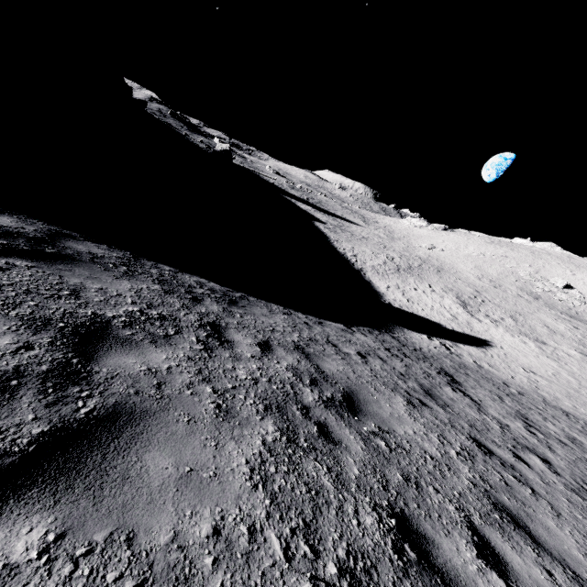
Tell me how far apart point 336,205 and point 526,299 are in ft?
165

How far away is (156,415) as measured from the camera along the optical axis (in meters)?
2.75

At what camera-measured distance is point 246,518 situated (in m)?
2.20

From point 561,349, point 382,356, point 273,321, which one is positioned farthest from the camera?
point 561,349

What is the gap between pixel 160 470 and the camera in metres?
2.23

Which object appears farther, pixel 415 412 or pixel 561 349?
pixel 561 349

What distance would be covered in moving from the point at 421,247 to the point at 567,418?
2095 inches

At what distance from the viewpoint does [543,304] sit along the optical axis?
40.9m

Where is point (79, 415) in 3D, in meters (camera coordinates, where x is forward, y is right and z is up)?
(2.37, -1.73, -0.98)

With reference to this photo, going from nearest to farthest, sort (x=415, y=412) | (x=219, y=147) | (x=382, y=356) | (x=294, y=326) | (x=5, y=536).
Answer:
(x=5, y=536) < (x=415, y=412) < (x=294, y=326) < (x=382, y=356) < (x=219, y=147)

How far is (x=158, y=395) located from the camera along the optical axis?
301cm

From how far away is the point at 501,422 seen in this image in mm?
8297

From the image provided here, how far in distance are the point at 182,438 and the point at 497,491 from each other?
15.4 ft

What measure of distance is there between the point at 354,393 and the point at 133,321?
161 inches

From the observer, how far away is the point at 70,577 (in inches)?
57.7

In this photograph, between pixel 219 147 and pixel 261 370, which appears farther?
pixel 219 147

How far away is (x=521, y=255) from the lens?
58594 mm

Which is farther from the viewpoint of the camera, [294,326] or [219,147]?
[219,147]

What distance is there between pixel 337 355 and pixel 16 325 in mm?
6295

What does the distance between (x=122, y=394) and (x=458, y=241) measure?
7573cm

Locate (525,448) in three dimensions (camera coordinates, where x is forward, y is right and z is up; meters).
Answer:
(6.89, 5.43, -3.65)

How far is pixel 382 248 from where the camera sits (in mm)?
48031

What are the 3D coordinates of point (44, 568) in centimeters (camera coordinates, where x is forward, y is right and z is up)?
(145, -123, -136)
